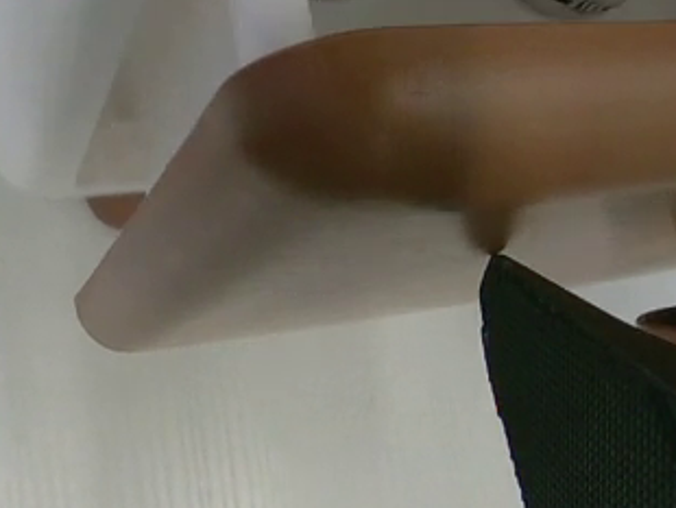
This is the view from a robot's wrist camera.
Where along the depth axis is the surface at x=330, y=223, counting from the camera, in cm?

10.7 centimetres

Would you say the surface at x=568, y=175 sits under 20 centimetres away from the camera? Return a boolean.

true

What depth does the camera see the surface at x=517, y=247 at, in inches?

5.9 inches

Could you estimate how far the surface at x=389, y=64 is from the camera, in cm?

9.6 centimetres

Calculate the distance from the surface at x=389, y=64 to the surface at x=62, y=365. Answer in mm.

266 millimetres

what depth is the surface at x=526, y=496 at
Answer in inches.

5.3 inches

